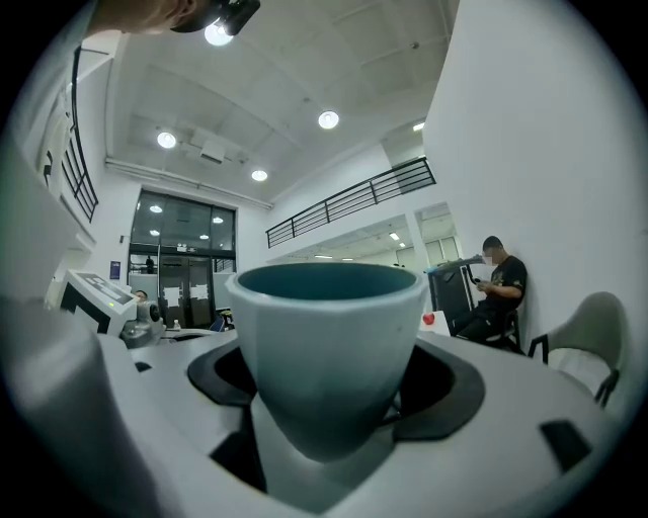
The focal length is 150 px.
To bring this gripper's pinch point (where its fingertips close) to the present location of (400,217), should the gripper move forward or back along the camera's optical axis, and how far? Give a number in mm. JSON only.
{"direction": "forward", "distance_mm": 3276}

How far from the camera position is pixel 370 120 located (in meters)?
3.53

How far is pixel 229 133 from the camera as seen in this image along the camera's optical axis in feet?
10.84

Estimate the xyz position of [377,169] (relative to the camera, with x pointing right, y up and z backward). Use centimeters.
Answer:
(143.3, 245.4, -385.6)

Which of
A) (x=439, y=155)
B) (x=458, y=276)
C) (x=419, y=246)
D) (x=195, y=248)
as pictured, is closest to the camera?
(x=458, y=276)

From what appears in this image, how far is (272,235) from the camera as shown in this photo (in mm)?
6208

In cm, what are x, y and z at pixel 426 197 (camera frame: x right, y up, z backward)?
(225.6, 130.7, -293.8)

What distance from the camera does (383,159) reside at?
3778 millimetres

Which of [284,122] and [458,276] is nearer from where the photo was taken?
[458,276]

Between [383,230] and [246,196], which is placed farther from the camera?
[246,196]

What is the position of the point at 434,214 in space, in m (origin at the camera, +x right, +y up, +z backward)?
(3.002, 1.130, -3.616)

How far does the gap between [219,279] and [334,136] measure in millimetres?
6345

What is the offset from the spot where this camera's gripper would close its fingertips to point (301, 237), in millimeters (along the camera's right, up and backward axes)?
(-867, 685, -5019)

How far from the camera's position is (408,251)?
668.6 centimetres

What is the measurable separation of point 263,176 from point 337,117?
3092 mm

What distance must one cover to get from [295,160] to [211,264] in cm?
489.6

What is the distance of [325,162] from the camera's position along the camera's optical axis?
15.163 feet

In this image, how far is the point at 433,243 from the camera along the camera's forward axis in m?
6.64

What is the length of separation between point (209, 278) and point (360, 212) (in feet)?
17.39

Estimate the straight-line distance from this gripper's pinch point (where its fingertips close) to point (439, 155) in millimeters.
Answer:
3333

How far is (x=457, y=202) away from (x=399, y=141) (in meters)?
3.94

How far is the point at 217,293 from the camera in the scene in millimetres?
4547

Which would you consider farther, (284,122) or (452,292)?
(284,122)

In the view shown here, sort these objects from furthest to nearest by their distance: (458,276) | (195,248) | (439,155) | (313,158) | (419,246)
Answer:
(313,158), (195,248), (419,246), (439,155), (458,276)

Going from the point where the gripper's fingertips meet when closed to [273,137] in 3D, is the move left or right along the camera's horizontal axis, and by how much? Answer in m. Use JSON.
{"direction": "left", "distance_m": 1.690}

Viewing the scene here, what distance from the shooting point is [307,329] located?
6.1 cm

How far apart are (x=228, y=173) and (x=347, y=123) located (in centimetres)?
466.5
